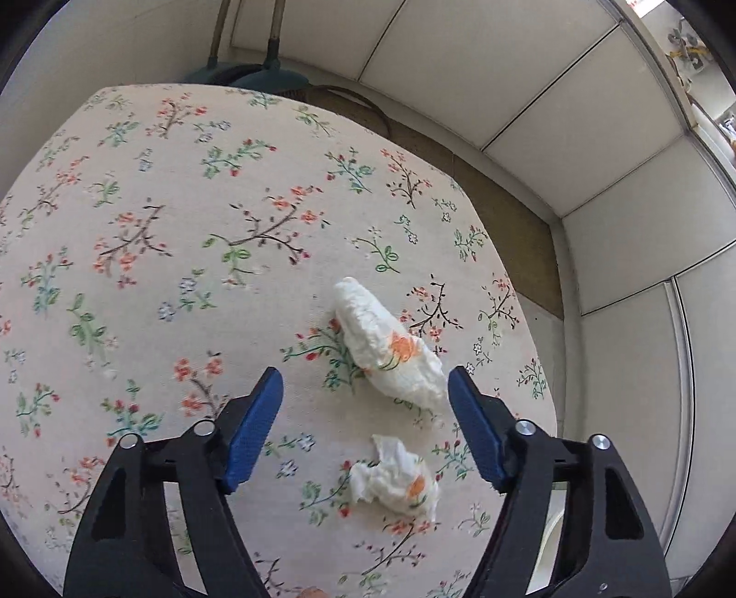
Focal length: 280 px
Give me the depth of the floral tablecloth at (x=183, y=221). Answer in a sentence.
The floral tablecloth at (x=183, y=221) lies at roughly 5.3 inches from the camera.
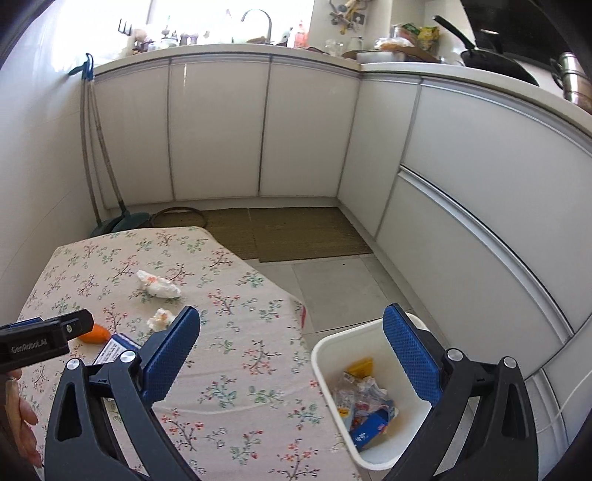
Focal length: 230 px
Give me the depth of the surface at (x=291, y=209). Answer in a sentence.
The surface at (x=291, y=209) lies at roughly 45.3 inches from the camera.
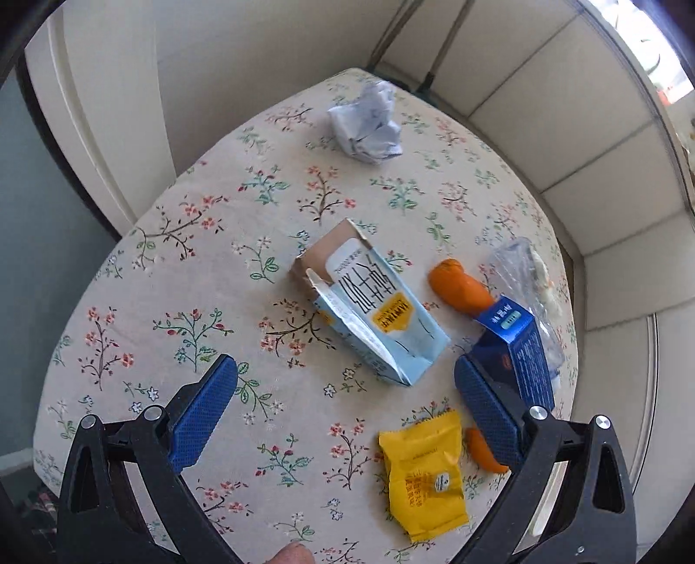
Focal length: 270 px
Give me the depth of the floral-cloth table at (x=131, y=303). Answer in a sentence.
The floral-cloth table at (x=131, y=303) lies at roughly 5.6 inches from the camera.
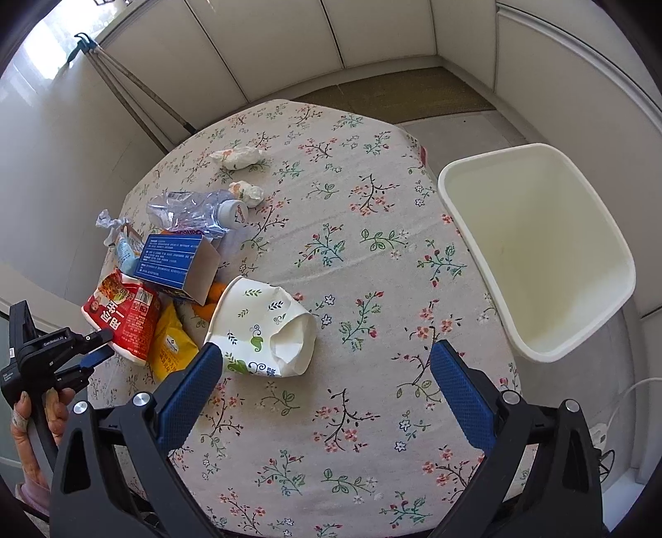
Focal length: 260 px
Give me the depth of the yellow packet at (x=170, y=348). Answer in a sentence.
The yellow packet at (x=170, y=348) lies at roughly 9.1 inches from the camera.
